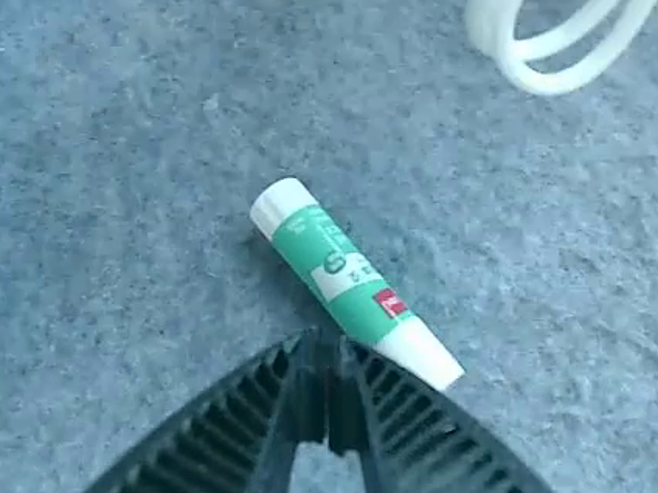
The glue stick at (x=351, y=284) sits 20.7 cm from the camera.
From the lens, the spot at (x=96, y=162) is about 24.3 cm away.
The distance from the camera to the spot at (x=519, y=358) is 21.9 cm.
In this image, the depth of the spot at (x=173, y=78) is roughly 25.9 cm.
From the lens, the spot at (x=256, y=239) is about 23.2 cm away.
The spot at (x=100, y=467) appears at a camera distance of 20.5 cm.
